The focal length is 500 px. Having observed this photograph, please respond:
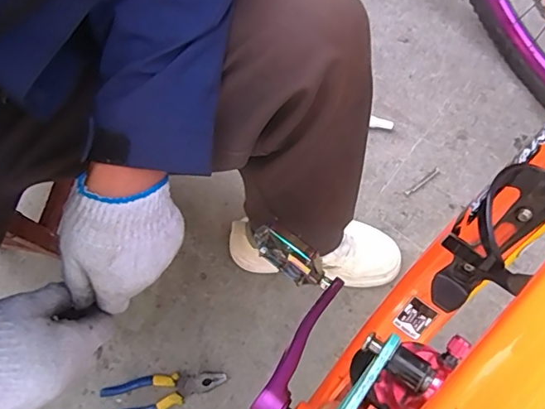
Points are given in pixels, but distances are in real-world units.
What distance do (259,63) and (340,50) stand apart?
64 millimetres

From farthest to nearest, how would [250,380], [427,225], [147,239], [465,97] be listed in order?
[465,97], [427,225], [250,380], [147,239]

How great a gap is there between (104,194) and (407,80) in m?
0.750

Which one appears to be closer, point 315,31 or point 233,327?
point 315,31

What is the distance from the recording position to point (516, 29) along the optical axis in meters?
0.927

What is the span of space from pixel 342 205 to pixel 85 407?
50.9cm

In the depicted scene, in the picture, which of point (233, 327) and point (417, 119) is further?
point (417, 119)

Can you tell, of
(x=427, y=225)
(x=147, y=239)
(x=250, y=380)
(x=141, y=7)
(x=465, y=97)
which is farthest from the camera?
(x=465, y=97)

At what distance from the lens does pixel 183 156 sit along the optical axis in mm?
390

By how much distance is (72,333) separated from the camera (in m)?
0.411

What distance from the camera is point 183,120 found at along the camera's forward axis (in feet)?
1.273

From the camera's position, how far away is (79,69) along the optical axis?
1.398 ft

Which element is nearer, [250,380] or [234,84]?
[234,84]

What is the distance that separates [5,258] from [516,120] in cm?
94.9

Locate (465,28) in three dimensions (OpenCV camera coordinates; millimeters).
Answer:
(392, -356, 1018)

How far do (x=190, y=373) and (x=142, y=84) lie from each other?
54.0 cm

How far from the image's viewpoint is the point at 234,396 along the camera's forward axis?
0.783 m

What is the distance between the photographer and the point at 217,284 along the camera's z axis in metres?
0.842

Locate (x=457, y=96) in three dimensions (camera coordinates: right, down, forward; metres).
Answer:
(0.358, -0.209, 0.968)

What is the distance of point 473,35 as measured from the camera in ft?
3.323

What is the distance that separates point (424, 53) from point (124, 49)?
765 mm

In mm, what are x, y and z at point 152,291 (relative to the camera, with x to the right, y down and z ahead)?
(-200, 145, 835)

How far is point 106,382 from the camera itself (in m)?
0.781
